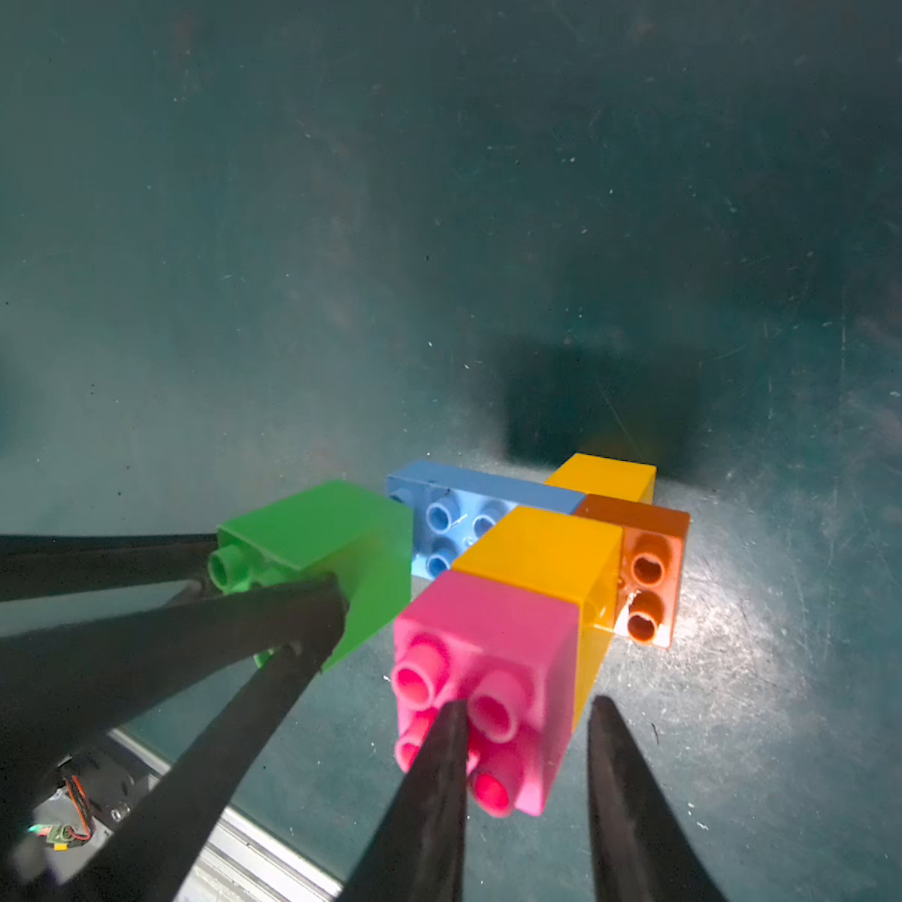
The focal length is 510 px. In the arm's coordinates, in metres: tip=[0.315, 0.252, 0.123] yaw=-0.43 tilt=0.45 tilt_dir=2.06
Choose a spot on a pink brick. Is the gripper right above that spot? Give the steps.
Pink brick: pixel (489, 617)
Spot straight below the gripper: (514, 733)
Offset right in the picture ≈ -0.006 m
Offset up in the picture ≈ 0.019 m
Picture right, in the arm's axes = (cos(yaw), sin(yaw)) = (cos(-0.43), sin(-0.43)) = (0.909, -0.417)
Picture up, in the arm's axes = (-sin(yaw), cos(yaw)) = (0.417, 0.909)
Move = offset right × picture right + offset up × picture up = -0.006 × (0.909, -0.417) + 0.019 × (0.417, 0.909) = (0.002, 0.020) m
New position = tip + move = (0.315, 0.252) + (0.002, 0.020) = (0.317, 0.272) m
Distance to move = √(0.002² + 0.020²) = 0.02010 m
Lined up (within 0.02 m)? 0.02010 ≥ 0.02, so no
